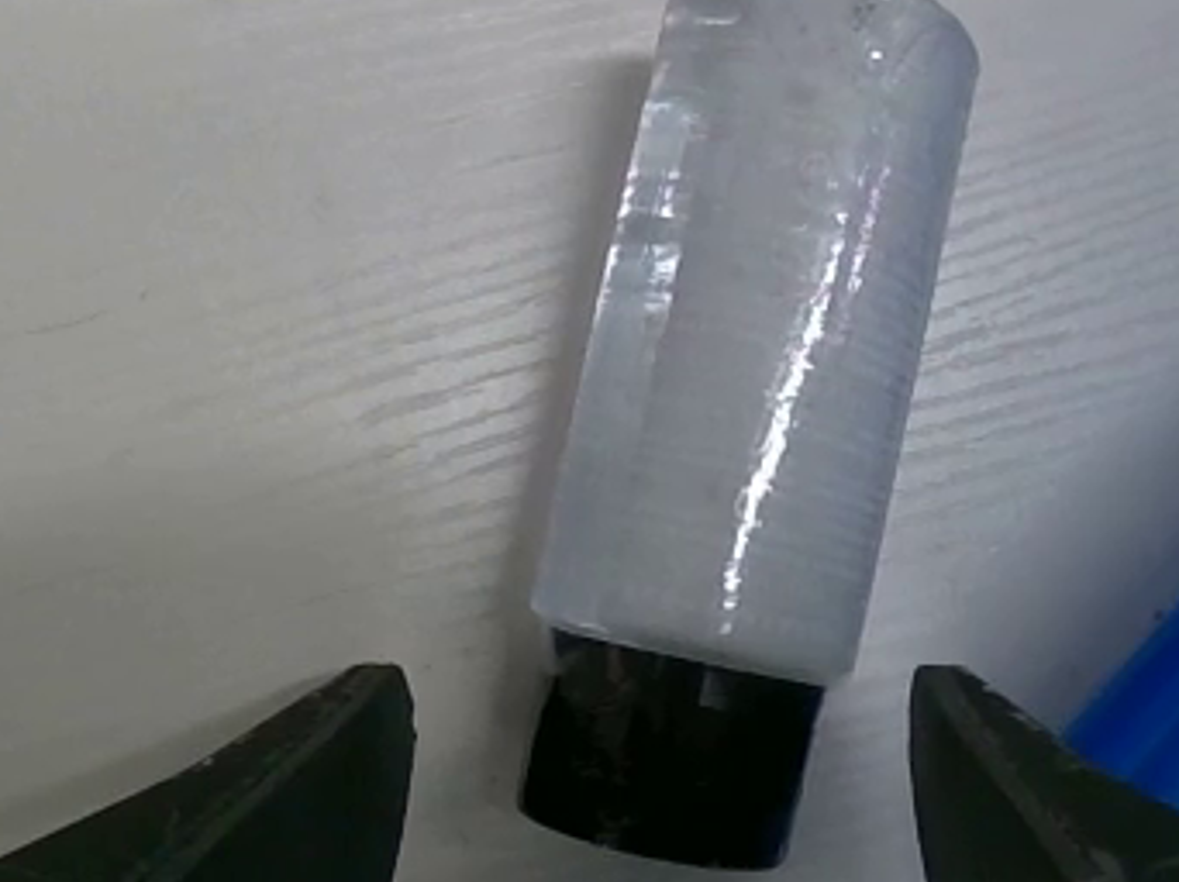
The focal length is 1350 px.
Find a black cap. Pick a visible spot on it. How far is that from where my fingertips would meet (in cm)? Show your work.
Where the fingertips would meet: at (649, 693), depth ≈ 14.9 cm
Black cap: at (673, 752), depth ≈ 13.1 cm
Ahead = object depth − fingertip depth = 13.1 − 14.9 = -1.8 cm
Right of the fingertips ≈ 0.3 cm
Down from the fingertips ≈ 0.4 cm
Distance = √(ahead² + right² + down²) = √((-1.8)² + 0.3² + 0.4²) = 1.9 cm
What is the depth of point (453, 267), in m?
0.152
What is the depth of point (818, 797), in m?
0.163
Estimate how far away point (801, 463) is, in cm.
12.8
